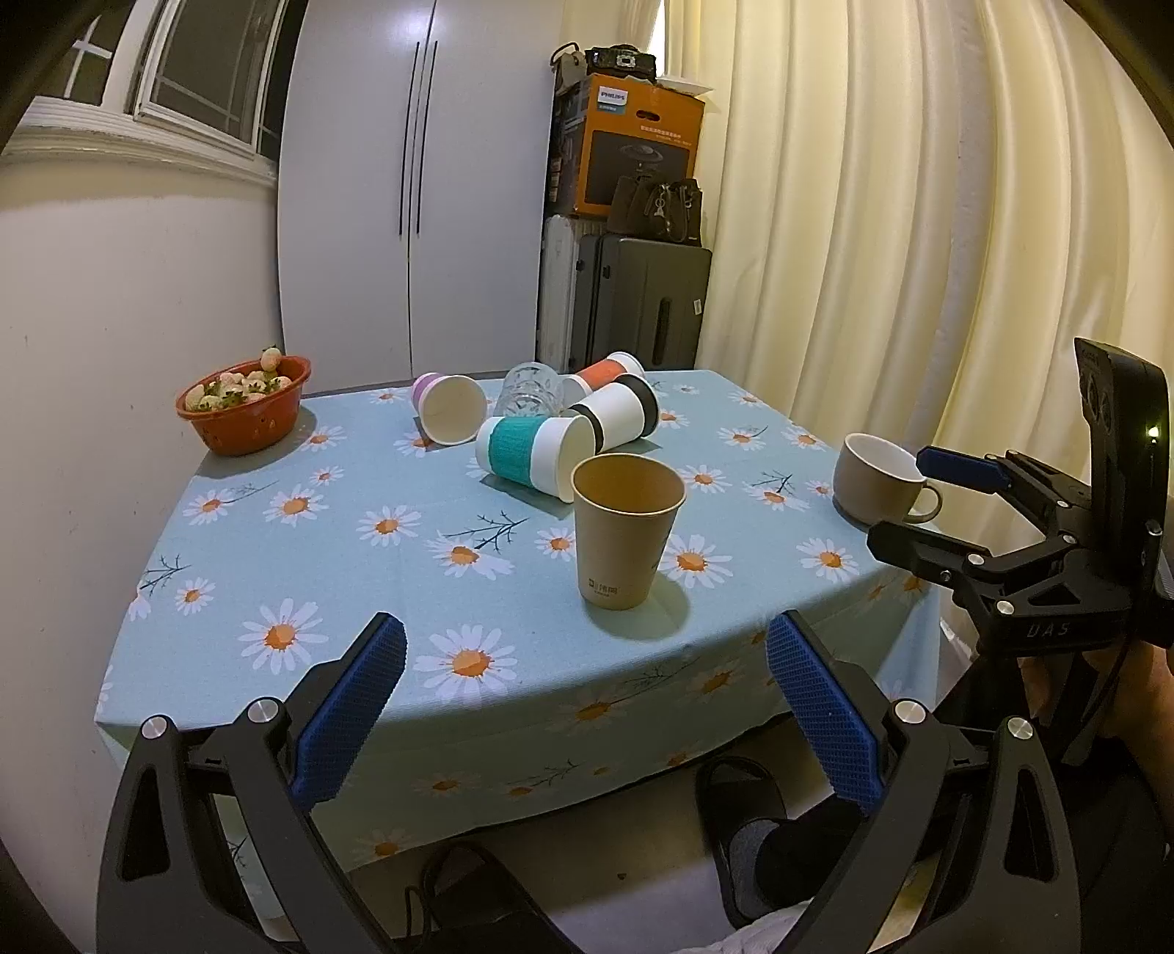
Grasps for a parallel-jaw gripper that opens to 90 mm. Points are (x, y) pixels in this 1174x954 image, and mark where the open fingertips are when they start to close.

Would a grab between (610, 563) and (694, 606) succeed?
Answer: No

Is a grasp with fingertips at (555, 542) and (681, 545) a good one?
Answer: Yes

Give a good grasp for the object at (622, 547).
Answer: [[543, 537], [690, 550]]

